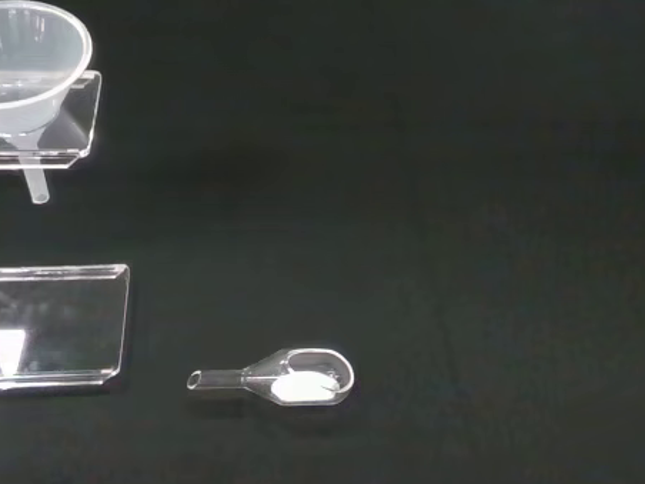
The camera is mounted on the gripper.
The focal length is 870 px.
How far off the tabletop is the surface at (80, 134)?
About 185 mm.

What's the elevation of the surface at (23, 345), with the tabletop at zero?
About 0 mm.

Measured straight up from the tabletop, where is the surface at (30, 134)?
About 184 mm.

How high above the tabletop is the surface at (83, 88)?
About 188 mm.

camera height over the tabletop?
About 484 mm.

